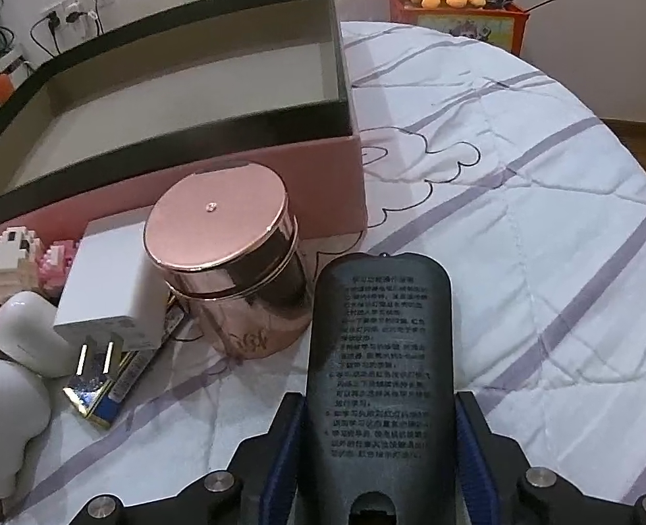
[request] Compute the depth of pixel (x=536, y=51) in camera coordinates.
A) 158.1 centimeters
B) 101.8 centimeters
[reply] B)
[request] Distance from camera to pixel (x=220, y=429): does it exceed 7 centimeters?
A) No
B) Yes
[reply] B)
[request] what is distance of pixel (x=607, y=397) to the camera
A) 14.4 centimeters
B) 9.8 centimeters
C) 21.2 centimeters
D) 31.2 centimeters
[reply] B)
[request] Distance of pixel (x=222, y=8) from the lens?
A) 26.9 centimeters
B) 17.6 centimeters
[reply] A)
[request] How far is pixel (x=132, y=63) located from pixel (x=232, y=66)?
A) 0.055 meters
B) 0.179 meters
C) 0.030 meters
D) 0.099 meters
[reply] D)
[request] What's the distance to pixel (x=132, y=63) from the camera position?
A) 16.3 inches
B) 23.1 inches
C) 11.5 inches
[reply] C)
